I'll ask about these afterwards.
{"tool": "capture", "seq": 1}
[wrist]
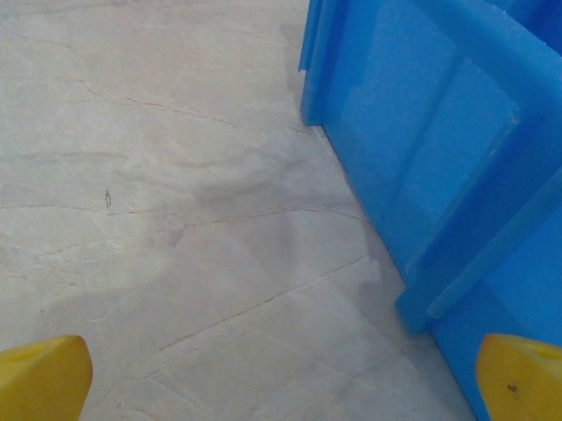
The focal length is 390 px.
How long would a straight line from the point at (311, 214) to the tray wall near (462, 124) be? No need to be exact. Best guess: 9 centimeters.
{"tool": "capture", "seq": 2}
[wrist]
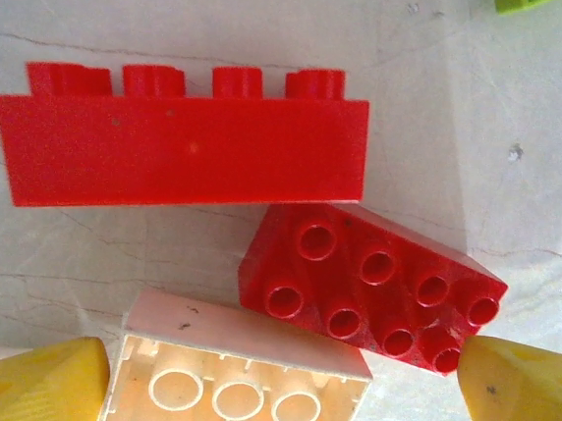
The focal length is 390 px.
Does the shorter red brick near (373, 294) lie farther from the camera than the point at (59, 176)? yes
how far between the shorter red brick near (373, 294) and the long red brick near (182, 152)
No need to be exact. ~6 centimeters
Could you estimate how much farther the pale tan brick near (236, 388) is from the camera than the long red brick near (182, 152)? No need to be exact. 3 centimeters, approximately.
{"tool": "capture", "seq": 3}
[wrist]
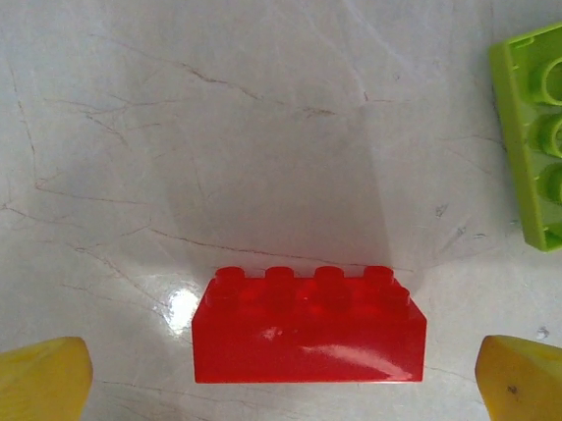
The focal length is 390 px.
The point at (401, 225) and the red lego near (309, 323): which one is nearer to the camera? Closer: the red lego near (309, 323)
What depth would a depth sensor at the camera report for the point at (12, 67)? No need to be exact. The camera is 12 centimeters from the point at (12, 67).
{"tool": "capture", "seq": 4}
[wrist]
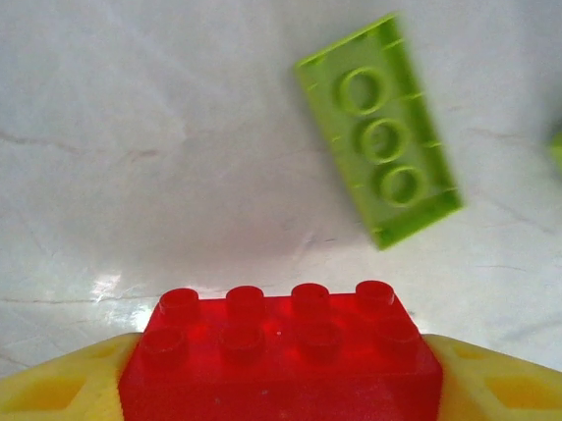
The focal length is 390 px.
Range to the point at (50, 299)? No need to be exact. It's roughly 13 centimeters from the lens.
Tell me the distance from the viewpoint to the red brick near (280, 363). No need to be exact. Maybe 8 centimeters.
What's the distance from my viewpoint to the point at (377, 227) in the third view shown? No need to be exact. I'd estimate 13 centimeters.
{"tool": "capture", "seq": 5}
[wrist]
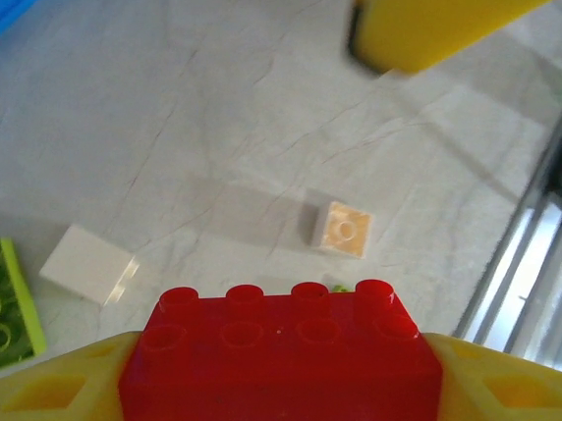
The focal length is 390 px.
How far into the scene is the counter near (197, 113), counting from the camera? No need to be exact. I'd estimate 26 centimeters.
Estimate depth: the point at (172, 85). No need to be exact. Estimated at 25 centimeters.
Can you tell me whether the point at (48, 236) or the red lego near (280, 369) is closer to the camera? The red lego near (280, 369) is closer to the camera.
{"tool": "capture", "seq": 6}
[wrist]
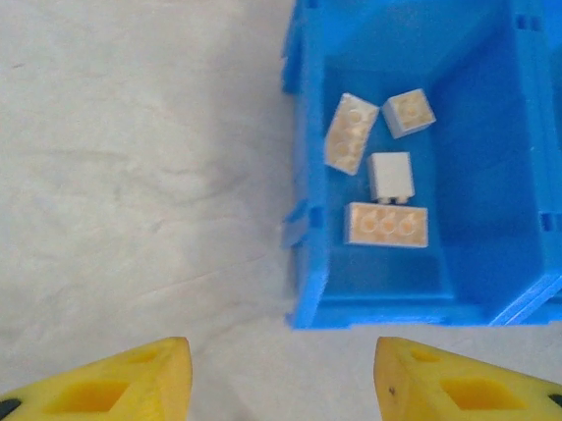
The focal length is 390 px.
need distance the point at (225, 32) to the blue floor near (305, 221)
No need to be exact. Estimated: 22 centimeters.
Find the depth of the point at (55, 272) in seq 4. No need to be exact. 12 centimeters or so.
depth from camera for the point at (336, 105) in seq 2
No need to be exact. Somewhere near 7 centimeters.
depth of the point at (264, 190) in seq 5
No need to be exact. Approximately 26 centimeters.
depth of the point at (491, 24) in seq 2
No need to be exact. About 10 centimeters.
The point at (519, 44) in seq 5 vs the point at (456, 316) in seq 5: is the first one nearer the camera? no
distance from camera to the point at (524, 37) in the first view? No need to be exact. About 10 centimeters.
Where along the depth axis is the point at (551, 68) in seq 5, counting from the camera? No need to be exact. It's roughly 37 centimeters from the lens.
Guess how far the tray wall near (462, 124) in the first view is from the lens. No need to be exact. Estimated at 12 centimeters.
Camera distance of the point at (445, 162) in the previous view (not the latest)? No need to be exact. About 31 centimeters.
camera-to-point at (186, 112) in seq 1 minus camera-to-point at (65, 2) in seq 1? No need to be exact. That's about -7 centimeters.
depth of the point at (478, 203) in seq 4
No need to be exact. I'd estimate 14 centimeters.
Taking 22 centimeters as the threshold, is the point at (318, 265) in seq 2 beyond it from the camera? no
